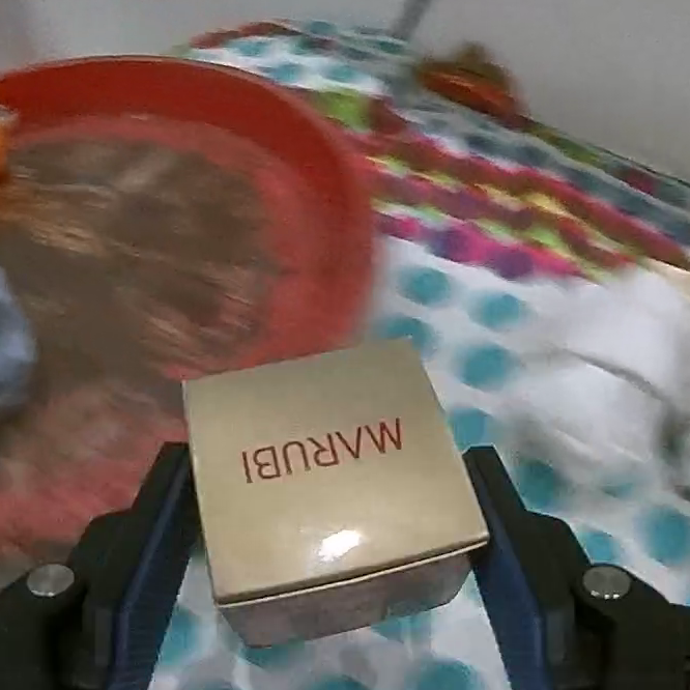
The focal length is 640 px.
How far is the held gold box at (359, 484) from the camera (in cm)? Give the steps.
Actual size: about 4.3 cm
Edge pixels: (200, 522), (462, 460)
Size in the image = sqrt((462 - 200)^2 + (522 - 460)^2) = 269 px
Distance from the camera = focal length * actual size / size in the image = 640 * 4.3 / 269 = 10.2 cm
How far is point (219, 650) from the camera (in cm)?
16.7
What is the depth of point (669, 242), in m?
0.316
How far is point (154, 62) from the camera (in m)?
0.370
